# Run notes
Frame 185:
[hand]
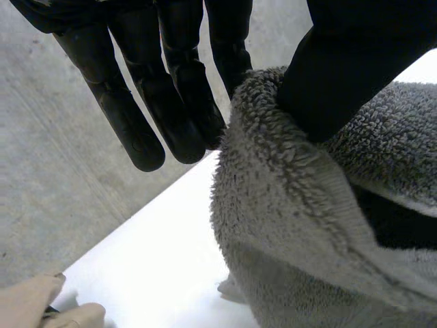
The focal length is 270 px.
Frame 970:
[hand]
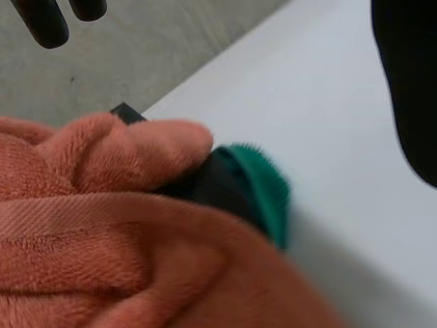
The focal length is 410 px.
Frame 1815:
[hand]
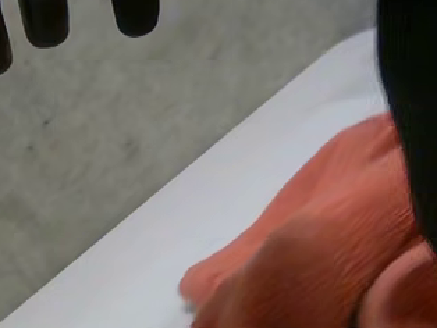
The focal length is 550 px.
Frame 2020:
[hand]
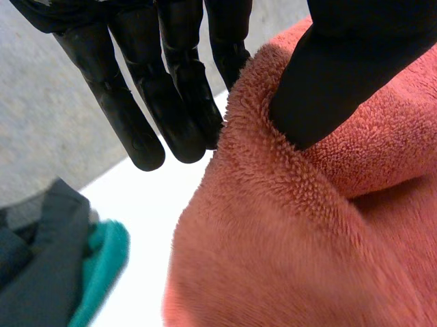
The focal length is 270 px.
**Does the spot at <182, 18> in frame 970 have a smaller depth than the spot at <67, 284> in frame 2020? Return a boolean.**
false

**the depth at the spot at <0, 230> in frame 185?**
51.2 centimeters

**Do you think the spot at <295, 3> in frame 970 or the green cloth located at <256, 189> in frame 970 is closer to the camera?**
the green cloth located at <256, 189> in frame 970

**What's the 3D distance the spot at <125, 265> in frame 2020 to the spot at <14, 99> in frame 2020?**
46.3 centimeters

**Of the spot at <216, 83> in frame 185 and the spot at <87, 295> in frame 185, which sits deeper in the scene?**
the spot at <216, 83> in frame 185

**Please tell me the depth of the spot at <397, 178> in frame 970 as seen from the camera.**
21.4 centimeters

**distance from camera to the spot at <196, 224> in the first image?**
42.8 centimeters

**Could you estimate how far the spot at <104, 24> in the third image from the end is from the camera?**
56.0 centimeters

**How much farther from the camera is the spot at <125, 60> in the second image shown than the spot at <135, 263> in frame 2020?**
30.5 centimeters

